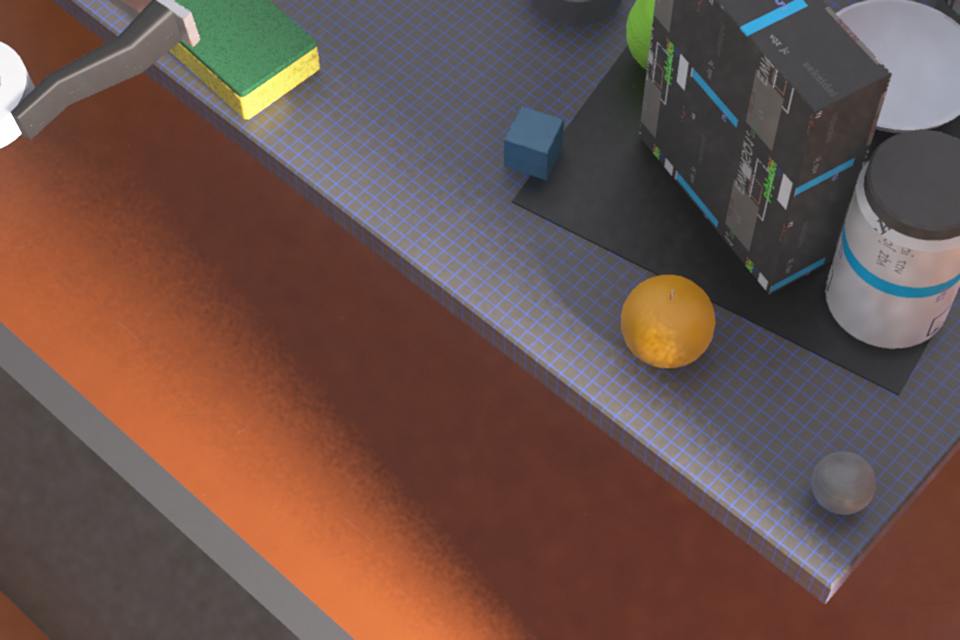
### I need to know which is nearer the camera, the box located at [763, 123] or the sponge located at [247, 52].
The box is closer to the camera.

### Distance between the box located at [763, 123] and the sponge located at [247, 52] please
Roughly 0.41 m in a straight line.

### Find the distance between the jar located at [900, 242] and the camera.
1.09 m.

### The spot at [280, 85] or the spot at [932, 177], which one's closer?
That would be the spot at [932, 177].

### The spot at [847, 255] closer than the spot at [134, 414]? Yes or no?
Yes.

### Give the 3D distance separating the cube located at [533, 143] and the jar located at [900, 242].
Just about 0.29 m.

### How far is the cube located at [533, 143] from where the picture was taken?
Somewhere near 1.25 m.

